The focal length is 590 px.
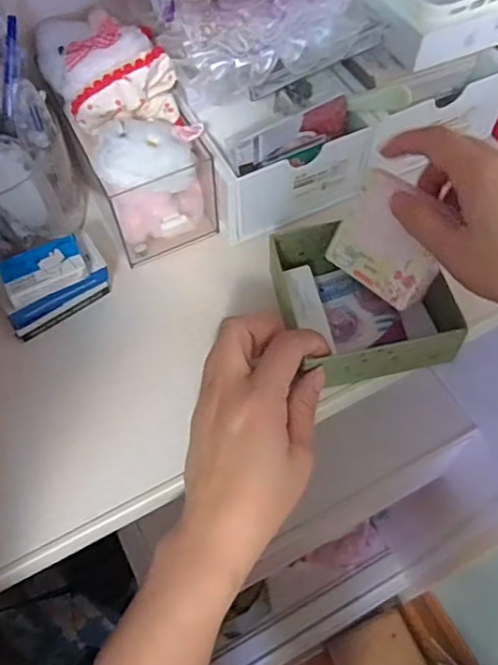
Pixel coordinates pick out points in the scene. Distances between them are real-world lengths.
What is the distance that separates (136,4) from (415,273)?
28.2 centimetres

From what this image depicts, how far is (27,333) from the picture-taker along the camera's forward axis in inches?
15.16

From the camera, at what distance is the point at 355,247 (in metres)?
0.361

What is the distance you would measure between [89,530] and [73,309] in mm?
147

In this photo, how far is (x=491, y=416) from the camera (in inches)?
26.68

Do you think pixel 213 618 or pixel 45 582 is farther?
pixel 45 582

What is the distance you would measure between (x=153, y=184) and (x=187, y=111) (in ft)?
0.249

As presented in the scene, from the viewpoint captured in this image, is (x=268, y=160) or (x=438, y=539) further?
(x=438, y=539)

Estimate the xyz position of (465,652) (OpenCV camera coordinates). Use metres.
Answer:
(0.434, 0.641, 1.191)

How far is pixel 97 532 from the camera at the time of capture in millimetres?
333

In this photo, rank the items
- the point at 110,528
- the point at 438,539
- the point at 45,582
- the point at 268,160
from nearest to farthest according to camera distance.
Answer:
1. the point at 110,528
2. the point at 268,160
3. the point at 45,582
4. the point at 438,539

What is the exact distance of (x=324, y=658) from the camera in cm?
120.4

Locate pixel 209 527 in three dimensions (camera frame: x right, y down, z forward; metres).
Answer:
(-0.020, 0.097, 0.292)

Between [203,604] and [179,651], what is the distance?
2.4 cm

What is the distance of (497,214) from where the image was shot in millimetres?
286

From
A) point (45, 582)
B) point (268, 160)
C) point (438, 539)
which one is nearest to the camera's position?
point (268, 160)

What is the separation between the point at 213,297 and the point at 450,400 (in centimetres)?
42.1

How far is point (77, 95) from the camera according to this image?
0.376 meters

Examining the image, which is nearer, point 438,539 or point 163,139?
point 163,139

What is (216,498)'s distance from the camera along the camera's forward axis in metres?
0.294

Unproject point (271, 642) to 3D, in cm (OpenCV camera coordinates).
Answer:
(4.5, 61.8, 117.5)

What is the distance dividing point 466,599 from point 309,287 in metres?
0.902

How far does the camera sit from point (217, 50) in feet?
1.209
